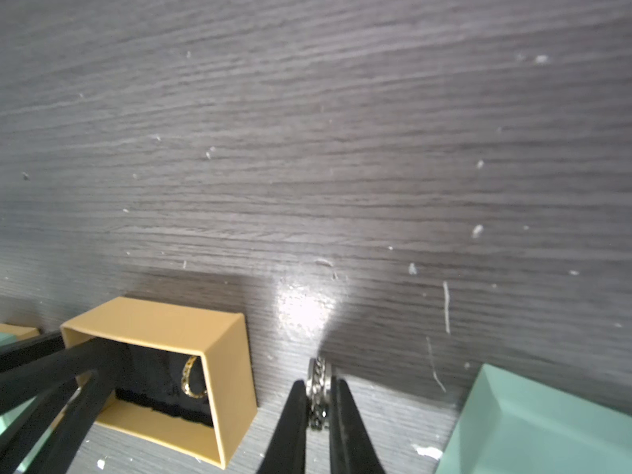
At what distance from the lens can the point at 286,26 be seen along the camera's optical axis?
8.3 centimetres

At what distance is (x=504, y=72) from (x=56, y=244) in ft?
0.70

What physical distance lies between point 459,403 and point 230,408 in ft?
0.28

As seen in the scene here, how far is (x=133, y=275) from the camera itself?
0.14 m

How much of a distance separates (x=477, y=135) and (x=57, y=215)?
7.75 inches

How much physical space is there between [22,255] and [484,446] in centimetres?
25.1

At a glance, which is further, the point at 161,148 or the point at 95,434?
the point at 95,434

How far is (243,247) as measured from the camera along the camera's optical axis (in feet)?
0.35

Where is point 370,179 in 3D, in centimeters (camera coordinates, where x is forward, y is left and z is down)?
(8.4, -1.7, -1.7)

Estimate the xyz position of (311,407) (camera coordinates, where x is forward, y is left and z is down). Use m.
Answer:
(0.087, 0.001, 0.052)

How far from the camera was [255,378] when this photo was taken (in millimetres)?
123

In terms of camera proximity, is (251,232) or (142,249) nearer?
(251,232)

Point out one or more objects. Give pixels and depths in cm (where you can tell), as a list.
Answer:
- box (154, 320): 11.8 cm
- silver chain-patterned ring (319, 370)

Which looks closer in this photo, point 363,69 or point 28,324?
point 363,69

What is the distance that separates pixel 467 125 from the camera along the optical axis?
0.07m

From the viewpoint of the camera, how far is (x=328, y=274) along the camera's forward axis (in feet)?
0.32

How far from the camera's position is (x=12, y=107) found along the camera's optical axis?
13.9cm

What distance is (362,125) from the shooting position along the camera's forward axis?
0.267 feet
